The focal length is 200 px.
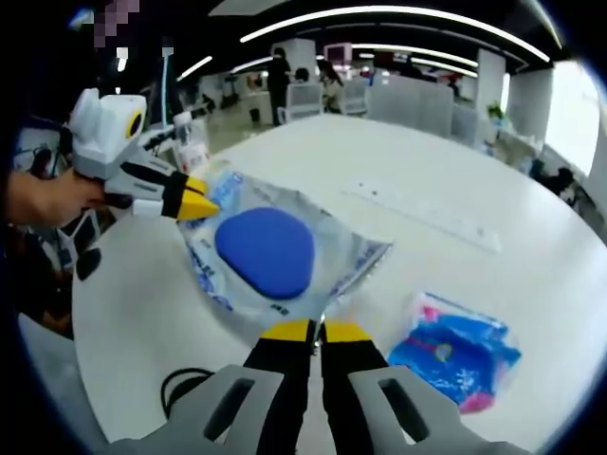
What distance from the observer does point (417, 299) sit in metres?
0.185

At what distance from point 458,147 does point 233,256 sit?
0.784 metres

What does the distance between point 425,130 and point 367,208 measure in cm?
87.1

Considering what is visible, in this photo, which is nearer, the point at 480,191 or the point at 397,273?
the point at 397,273

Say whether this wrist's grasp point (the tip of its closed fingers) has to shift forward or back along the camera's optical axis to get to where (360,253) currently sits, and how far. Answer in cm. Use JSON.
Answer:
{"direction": "forward", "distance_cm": 2.7}

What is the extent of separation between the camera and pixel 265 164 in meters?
0.451

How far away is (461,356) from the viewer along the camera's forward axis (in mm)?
118

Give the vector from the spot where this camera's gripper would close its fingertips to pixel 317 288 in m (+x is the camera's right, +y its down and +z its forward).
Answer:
(-0.008, -0.012, 0.018)

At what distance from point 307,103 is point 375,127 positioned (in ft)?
5.864

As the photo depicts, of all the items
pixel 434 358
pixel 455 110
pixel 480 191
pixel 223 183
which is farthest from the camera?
pixel 455 110

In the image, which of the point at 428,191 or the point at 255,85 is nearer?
the point at 428,191

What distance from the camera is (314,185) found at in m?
0.361

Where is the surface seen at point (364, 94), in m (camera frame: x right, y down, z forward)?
(0.725, -1.896, 2.259)

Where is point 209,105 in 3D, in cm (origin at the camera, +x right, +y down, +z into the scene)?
(-265.1, -321.8, 393.4)

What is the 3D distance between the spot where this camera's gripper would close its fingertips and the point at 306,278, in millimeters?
35

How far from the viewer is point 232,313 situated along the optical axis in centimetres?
18.8

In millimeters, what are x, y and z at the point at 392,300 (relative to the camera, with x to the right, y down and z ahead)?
(83, 72, 189)

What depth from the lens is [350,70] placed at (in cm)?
239.0

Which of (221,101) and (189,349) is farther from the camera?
(221,101)

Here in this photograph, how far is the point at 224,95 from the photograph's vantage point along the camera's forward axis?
3.947 metres

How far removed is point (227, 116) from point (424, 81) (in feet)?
15.640

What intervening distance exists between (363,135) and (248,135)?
321.7 centimetres

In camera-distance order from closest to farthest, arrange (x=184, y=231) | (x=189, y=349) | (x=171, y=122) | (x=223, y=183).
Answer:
(x=189, y=349) → (x=184, y=231) → (x=223, y=183) → (x=171, y=122)

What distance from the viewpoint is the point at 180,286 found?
0.212 meters

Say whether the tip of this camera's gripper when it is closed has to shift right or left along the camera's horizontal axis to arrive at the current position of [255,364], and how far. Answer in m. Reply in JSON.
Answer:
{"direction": "left", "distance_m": 0.034}

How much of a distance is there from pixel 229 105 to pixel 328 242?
557.1cm

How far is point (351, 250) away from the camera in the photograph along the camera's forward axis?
16.2 cm
